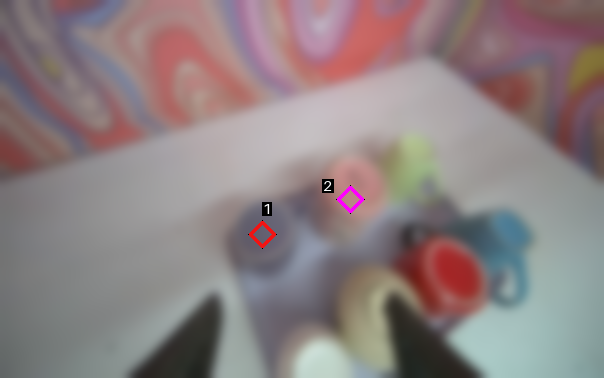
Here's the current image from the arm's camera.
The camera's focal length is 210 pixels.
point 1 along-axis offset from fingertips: 14.2 cm.
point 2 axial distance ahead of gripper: 15.6 cm.
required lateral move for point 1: Left.
